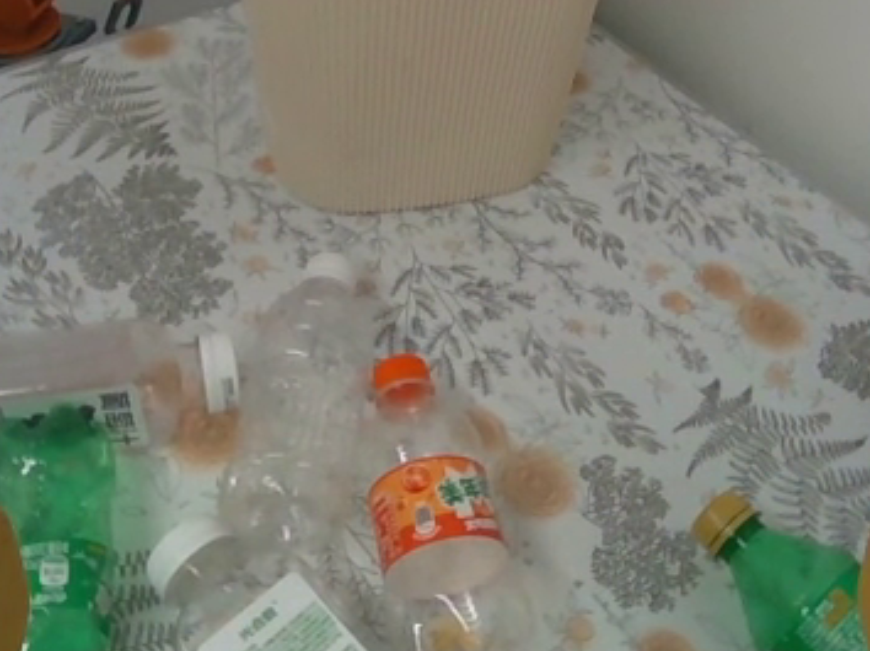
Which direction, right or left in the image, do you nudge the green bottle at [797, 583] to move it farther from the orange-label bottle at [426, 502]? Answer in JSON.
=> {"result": "right"}
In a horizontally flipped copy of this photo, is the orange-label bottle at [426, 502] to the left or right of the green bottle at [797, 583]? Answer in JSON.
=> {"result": "right"}
